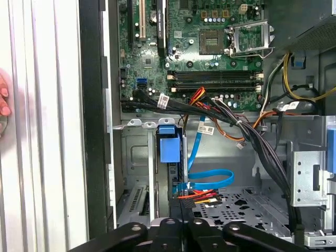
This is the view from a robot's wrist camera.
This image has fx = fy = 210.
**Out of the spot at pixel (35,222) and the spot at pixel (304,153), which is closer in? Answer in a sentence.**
Between the spot at pixel (304,153) and the spot at pixel (35,222), the nearer to the camera turns out to be the spot at pixel (304,153).

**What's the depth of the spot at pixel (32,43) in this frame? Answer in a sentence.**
Looking through the camera, the spot at pixel (32,43) is about 369 millimeters away.

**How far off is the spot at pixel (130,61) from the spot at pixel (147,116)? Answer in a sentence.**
From the spot at pixel (147,116) to the spot at pixel (130,61) it is 99 millimeters.

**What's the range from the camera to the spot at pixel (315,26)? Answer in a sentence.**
Looking through the camera, the spot at pixel (315,26) is about 244 millimeters away.

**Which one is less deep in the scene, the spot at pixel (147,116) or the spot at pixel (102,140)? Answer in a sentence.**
Of the spot at pixel (147,116) and the spot at pixel (102,140), the shallower in depth is the spot at pixel (102,140).

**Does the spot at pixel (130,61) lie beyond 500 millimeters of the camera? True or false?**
false

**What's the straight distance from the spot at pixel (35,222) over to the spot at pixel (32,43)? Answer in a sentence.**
A string stretched from the spot at pixel (35,222) to the spot at pixel (32,43) would measure 329 millimeters.

